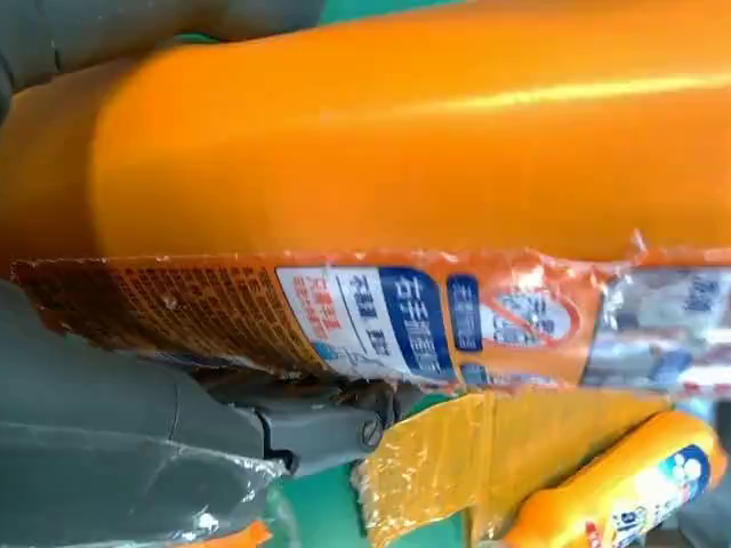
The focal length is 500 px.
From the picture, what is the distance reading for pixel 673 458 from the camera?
51.2 cm

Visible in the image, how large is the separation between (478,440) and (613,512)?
0.16m

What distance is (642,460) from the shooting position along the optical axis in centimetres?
50.9

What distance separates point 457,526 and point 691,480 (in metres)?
0.24

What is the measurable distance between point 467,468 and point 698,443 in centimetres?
25.8

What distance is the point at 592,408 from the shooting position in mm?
517

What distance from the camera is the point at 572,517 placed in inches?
18.61

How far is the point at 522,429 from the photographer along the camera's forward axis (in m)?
0.47

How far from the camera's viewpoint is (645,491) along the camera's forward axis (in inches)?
19.39

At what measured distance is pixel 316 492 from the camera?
381mm

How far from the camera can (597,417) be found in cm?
52.5

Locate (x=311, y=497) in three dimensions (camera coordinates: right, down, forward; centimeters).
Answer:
(-4.3, 17.4, 38.0)

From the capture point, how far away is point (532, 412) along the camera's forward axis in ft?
1.54

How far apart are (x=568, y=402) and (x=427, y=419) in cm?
17.1

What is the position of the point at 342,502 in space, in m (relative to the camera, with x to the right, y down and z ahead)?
(-0.020, 0.186, 0.397)

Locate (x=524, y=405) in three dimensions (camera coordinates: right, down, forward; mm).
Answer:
(145, 121, 462)

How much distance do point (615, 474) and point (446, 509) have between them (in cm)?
18.3
